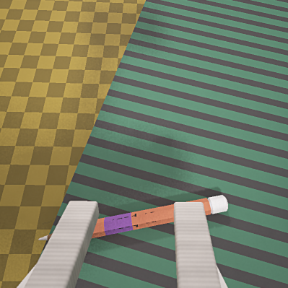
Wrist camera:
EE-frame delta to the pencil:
Right: 0.003m; down: 0.027m; forward: 0.023m.
